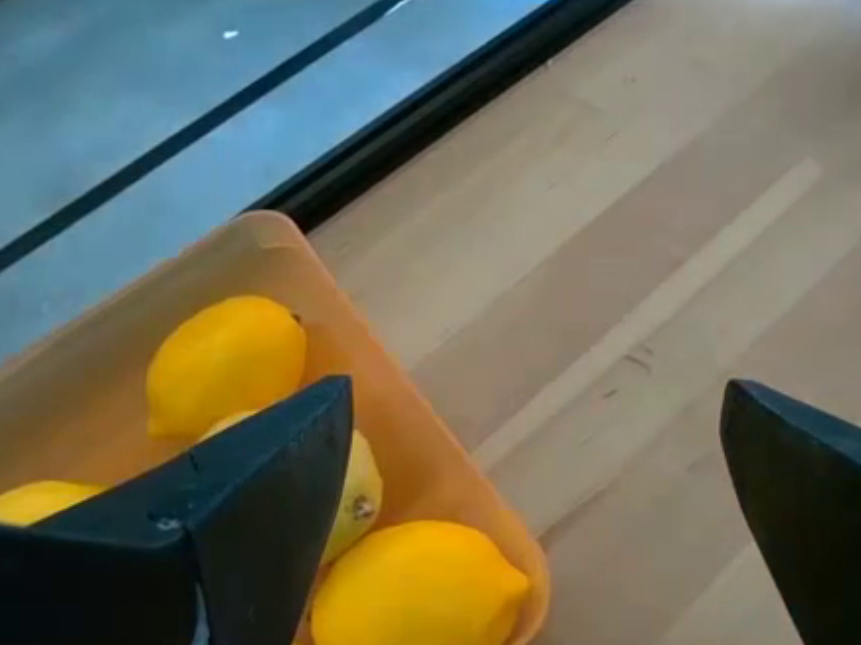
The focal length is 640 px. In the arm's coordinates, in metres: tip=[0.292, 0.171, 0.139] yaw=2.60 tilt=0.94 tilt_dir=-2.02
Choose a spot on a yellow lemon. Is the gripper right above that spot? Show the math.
Yellow lemon: pixel (228, 365)
Spot straight below the gripper: (547, 573)
Gap right in the picture ≈ -0.114 m
Gap up in the picture ≈ 0.070 m
Picture right, in the arm's axes = (cos(yaw), sin(yaw)) = (cos(2.60), sin(2.60)) = (-0.857, 0.516)
Picture up, in the arm's axes = (-sin(yaw), cos(yaw)) = (-0.516, -0.857)
Move = gap right × picture right + gap up × picture up = -0.114 × (-0.857, 0.516) + 0.070 × (-0.516, -0.857) = (0.062, -0.119) m
Target = tip + move = (0.292, 0.171) + (0.062, -0.119) = (0.354, 0.052) m
Distance to move = √(0.062² + (-0.119)²) = 0.134 m
Lined up (within 0.02 m)? 0.134 ≥ 0.02, so no
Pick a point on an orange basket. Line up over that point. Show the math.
Orange basket: pixel (48, 422)
Spot straight below the gripper: (547, 573)
Gap right in the picture ≈ -0.202 m
Gap up in the picture ≈ 0.060 m
Picture right, in the arm's axes = (cos(yaw), sin(yaw)) = (cos(2.60), sin(2.60)) = (-0.857, 0.516)
Picture up, in the arm's axes = (-sin(yaw), cos(yaw)) = (-0.516, -0.857)
Move = gap right × picture right + gap up × picture up = -0.202 × (-0.857, 0.516) + 0.060 × (-0.516, -0.857) = (0.142, -0.156) m
Target = tip + move = (0.292, 0.171) + (0.142, -0.156) = (0.434, 0.015) m
Distance to move = √(0.142² + (-0.156)²) = 0.211 m
Lined up to begin with (within 0.02 m)? 0.211 ≥ 0.02, so no
